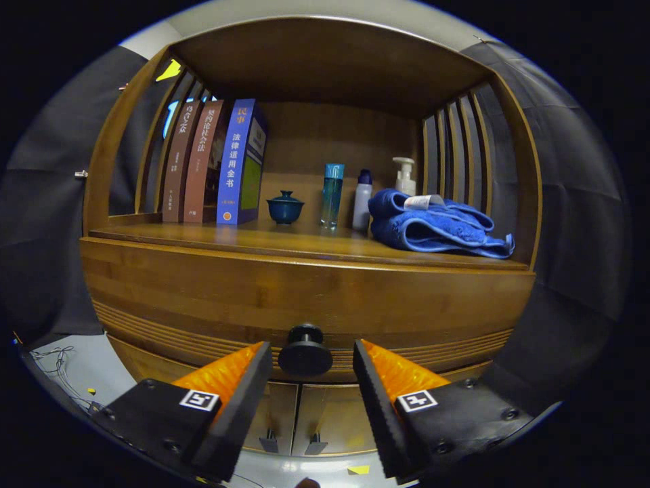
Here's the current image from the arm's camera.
Operator: What's the depth to the surface at (261, 306) (millimeters)? Leave out the unit.
Robot: 157
Operator: Range to the surface at (483, 148) (millimeters)? Leave out the unit.
Robot: 260
Operator: Of the two, the surface at (321, 221) and the surface at (315, 215), which is closest to the camera?
Robot: surface at (321, 221)
